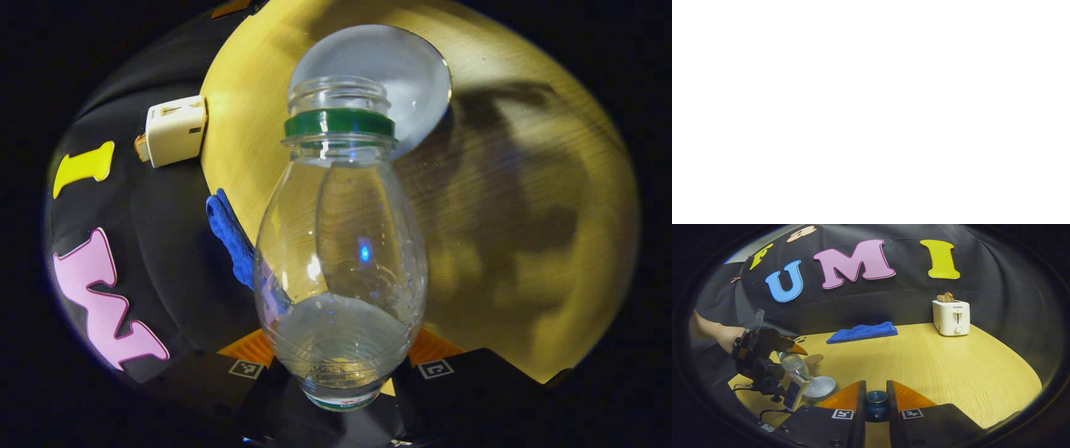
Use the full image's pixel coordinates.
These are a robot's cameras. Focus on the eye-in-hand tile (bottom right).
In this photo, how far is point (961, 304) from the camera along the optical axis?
0.367 m

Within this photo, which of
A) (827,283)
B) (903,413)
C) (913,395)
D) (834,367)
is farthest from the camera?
(827,283)

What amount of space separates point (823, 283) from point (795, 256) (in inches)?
13.17

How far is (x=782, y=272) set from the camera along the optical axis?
1.898 feet

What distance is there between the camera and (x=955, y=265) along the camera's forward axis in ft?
1.363

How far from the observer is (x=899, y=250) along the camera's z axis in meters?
0.451

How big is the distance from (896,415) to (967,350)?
1.296ft

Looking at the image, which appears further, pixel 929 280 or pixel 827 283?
pixel 827 283

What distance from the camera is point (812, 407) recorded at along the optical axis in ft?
0.228

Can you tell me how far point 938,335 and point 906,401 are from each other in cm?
48.0

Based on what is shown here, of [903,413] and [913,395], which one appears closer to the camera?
[903,413]

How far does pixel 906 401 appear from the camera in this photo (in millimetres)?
90

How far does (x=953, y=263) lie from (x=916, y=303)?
0.332m

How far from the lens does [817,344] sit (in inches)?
26.31

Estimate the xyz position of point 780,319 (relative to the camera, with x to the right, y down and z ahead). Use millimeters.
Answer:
(-730, -147, 797)

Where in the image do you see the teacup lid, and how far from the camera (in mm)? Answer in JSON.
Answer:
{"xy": [876, 399], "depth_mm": 104}

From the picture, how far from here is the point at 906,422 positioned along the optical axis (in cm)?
5.7

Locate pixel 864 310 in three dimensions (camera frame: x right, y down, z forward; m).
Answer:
(-0.037, -0.158, 0.669)
